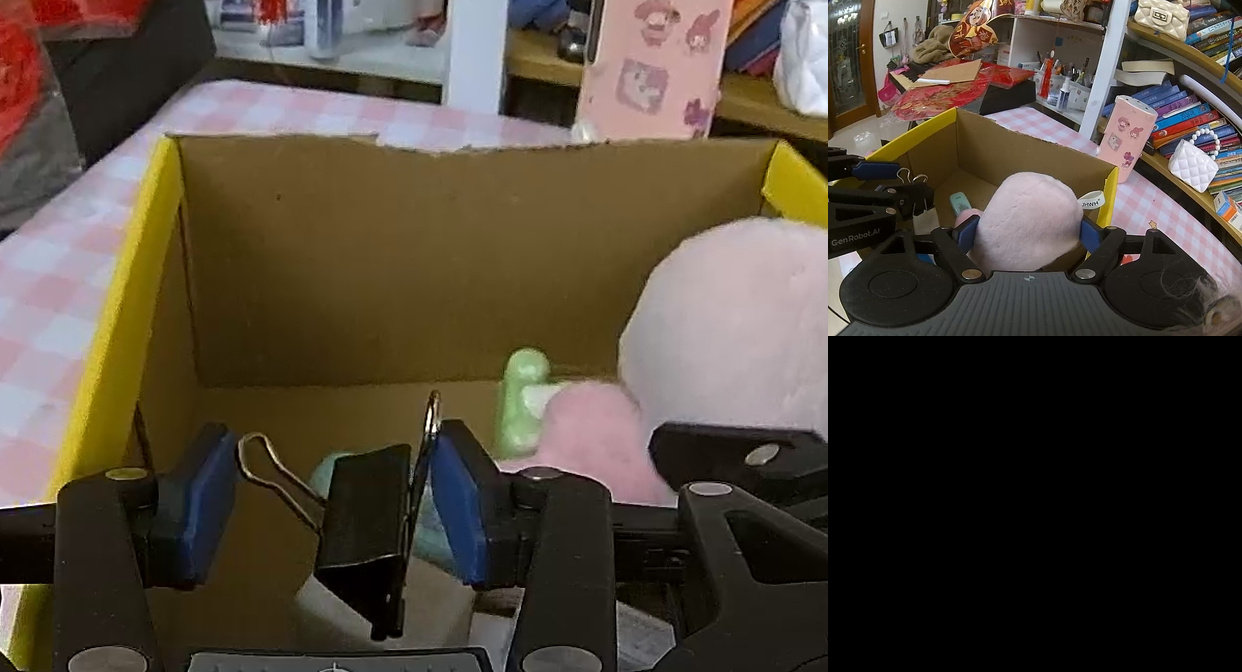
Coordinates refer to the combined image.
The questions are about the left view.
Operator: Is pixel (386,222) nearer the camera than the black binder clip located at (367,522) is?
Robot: No.
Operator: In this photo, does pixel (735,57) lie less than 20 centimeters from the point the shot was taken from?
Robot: No.
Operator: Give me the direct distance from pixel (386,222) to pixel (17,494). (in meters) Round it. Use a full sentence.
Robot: The real-world distance between pixel (386,222) and pixel (17,494) is approximately 0.18 meters.
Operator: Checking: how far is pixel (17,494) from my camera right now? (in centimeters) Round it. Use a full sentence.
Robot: The z-distance from the camera to pixel (17,494) is 27 centimeters.
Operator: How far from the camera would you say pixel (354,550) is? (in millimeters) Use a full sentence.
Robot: Pixel (354,550) has a depth from the camera of 137 millimeters.
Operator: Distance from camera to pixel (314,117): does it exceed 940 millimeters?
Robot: No.
